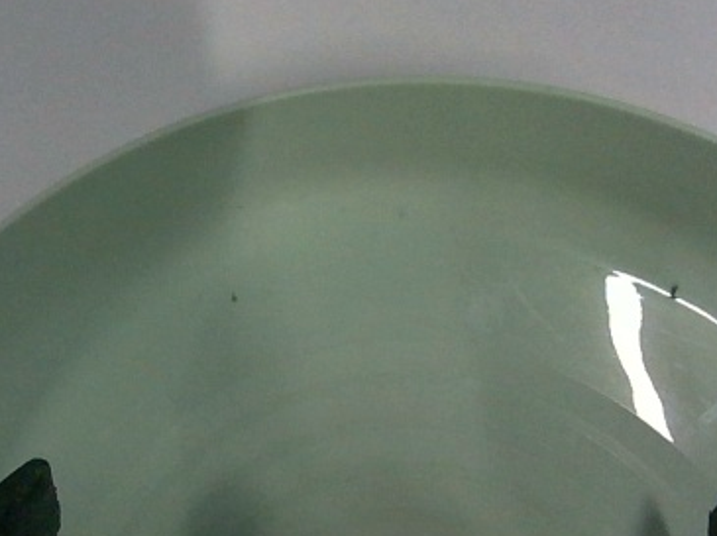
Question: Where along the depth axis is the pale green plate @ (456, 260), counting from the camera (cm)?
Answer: 12.8

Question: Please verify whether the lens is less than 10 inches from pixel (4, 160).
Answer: Yep

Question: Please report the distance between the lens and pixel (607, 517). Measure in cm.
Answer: 11.6

